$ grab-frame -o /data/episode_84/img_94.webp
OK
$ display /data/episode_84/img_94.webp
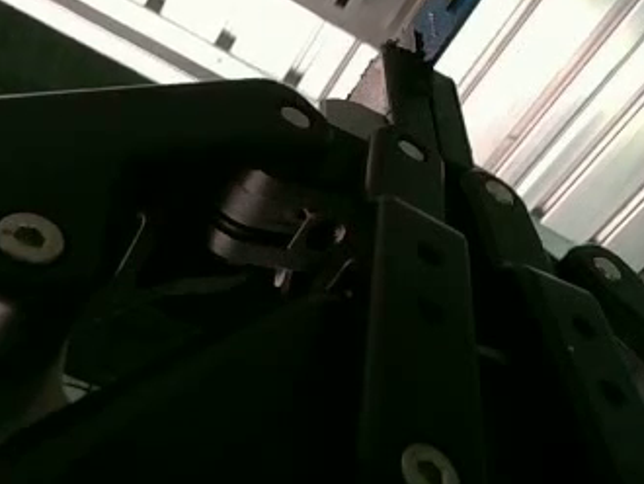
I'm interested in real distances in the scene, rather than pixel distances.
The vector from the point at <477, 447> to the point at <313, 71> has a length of 34.2 centimeters.
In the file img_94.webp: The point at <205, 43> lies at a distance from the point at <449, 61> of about 12.6 centimeters.
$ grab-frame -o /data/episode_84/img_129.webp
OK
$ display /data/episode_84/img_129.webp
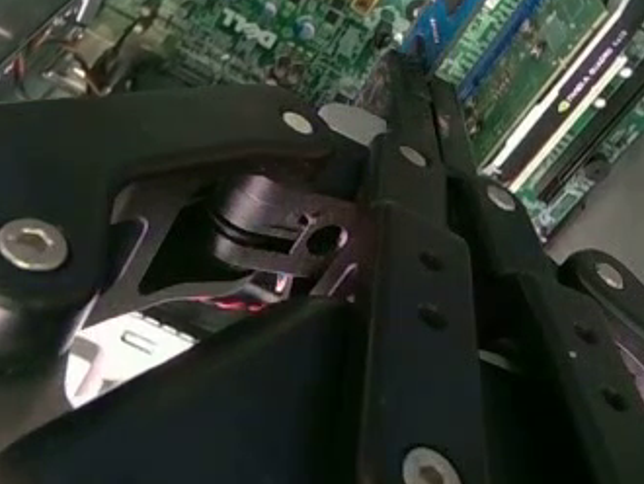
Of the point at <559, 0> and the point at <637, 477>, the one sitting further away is the point at <559, 0>.
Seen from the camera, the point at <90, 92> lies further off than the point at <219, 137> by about 21.6 centimeters.
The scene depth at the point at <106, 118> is 9.4 centimeters.
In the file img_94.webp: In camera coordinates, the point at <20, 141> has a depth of 8.4 centimeters.
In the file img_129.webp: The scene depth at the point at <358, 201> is 11.6 centimeters.
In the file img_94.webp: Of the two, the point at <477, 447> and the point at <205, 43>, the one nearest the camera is the point at <477, 447>.
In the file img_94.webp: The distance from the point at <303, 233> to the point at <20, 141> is 4.1 centimeters.
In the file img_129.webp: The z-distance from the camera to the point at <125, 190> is 8.8 centimeters.
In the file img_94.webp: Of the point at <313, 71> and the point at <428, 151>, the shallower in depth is the point at <428, 151>.
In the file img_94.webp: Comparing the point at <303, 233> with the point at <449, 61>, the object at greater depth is the point at <449, 61>.
